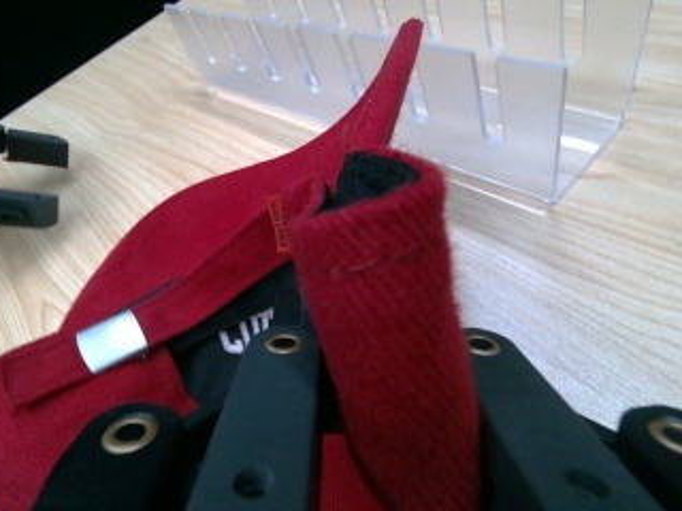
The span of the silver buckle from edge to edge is three centimetres.
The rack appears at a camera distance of nineteen centimetres.
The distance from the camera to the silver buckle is twenty centimetres.
